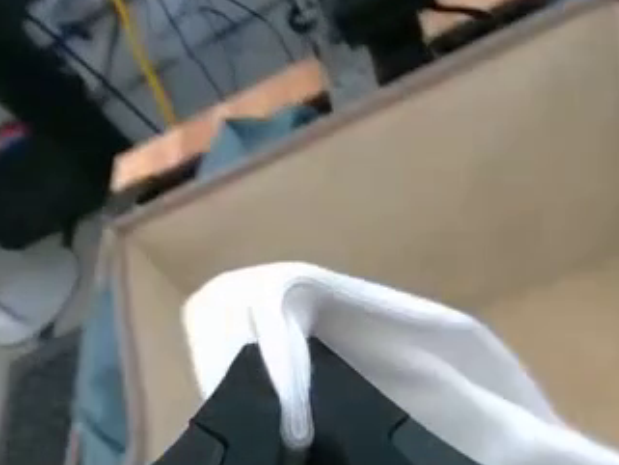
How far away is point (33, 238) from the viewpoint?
2.342 meters

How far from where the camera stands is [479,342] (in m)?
0.154

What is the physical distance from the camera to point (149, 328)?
325mm

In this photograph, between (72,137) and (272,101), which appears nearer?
(272,101)

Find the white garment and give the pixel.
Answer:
(282,323)

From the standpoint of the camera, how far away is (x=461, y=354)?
6.00 inches

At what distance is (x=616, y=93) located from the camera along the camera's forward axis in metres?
0.364

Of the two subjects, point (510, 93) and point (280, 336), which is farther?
point (510, 93)

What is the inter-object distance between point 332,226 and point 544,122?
0.429ft

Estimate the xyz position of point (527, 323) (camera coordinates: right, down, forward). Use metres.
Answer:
(0.149, 0.064, 0.453)

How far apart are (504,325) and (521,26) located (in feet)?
0.696

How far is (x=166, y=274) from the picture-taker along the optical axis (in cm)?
38.4

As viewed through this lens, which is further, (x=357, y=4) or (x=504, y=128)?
(x=357, y=4)

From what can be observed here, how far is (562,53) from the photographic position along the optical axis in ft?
1.126

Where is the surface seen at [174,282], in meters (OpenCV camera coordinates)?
(-0.086, 0.032, 0.387)

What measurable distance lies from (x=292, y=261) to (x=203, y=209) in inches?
2.74

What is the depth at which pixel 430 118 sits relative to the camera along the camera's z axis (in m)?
0.353

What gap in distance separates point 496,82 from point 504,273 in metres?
0.151
